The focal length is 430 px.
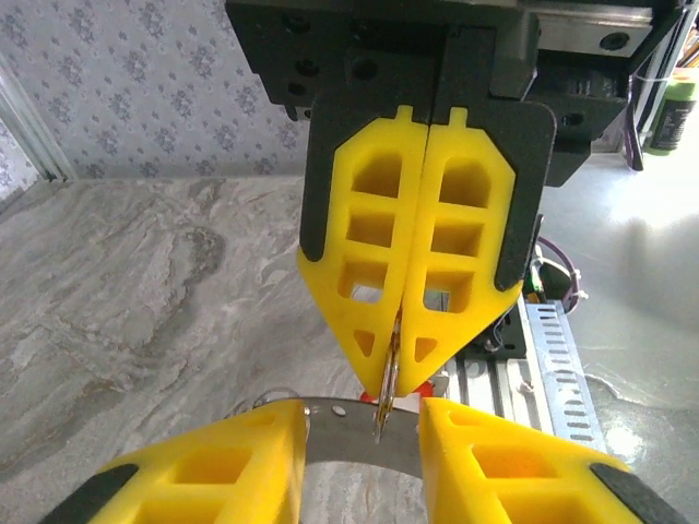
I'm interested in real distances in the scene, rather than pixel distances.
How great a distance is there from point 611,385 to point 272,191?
51.7 cm

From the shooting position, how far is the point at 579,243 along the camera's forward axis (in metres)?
0.532

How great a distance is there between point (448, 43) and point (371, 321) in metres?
0.062

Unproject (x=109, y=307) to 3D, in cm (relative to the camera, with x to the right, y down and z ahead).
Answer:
(-30.1, 5.5, 52.2)

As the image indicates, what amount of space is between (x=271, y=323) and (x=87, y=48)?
56.5 centimetres

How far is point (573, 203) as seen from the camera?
0.590 meters

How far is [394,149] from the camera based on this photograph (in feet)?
0.306

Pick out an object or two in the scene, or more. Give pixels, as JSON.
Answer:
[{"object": "flat grey metal strip", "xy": [339, 439]}]

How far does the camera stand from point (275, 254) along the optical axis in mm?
568

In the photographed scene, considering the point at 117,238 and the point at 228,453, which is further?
the point at 117,238

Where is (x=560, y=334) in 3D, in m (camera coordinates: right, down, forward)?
(0.213, 0.074, 0.440)

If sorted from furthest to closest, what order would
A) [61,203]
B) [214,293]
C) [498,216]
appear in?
1. [61,203]
2. [214,293]
3. [498,216]

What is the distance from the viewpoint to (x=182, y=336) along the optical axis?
0.481 meters

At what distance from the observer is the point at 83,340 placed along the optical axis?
0.489 metres

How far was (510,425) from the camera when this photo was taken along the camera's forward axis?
2.99 inches

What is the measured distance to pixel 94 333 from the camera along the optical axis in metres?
0.495

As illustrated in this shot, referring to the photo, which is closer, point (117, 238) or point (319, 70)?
point (319, 70)

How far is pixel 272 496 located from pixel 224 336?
17.19 inches
